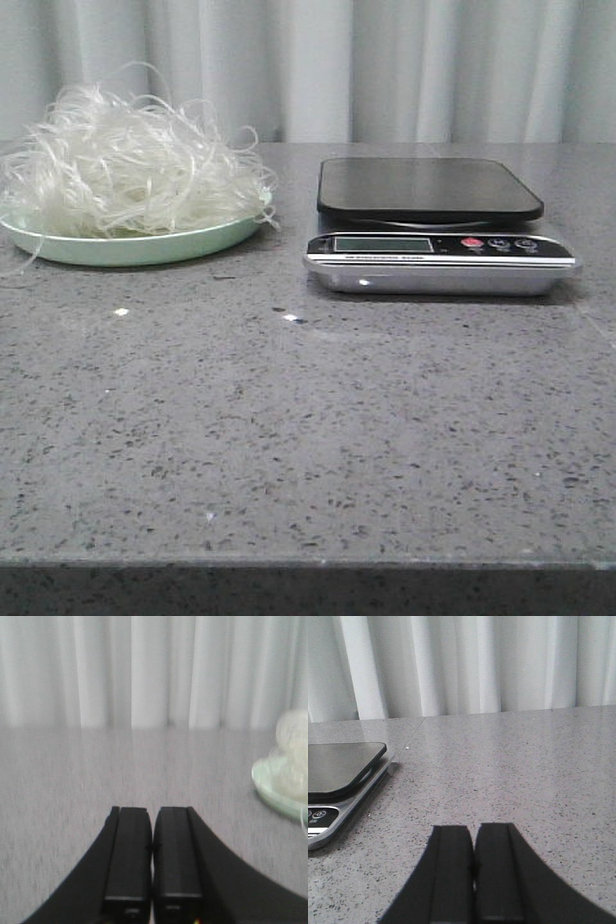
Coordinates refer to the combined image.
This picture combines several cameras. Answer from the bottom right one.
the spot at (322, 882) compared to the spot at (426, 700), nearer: The spot at (322, 882).
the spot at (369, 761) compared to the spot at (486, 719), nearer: The spot at (369, 761).
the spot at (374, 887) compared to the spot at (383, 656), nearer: The spot at (374, 887).
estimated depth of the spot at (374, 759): 385 mm.
